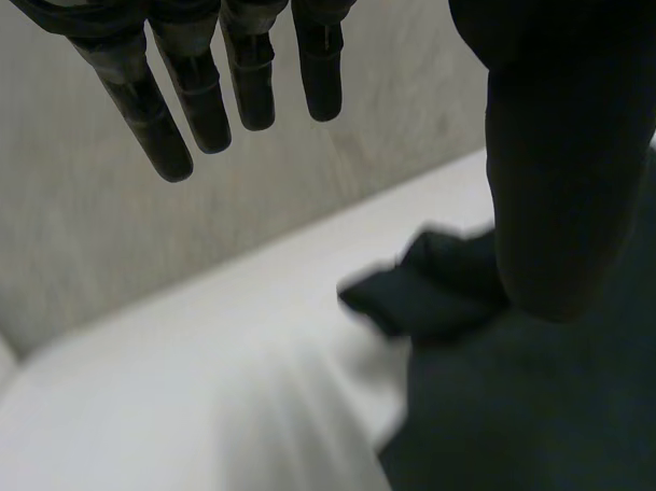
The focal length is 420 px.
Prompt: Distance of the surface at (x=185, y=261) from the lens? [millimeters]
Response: 669 millimeters

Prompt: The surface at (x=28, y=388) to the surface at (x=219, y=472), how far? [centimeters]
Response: 35.8 centimeters

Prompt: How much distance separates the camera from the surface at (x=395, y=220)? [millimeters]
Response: 637 millimeters

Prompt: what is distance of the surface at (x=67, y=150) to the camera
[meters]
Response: 0.580 meters

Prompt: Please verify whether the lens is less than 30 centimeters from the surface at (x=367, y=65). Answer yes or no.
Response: no

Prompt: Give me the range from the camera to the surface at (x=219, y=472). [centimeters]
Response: 34.5 centimeters

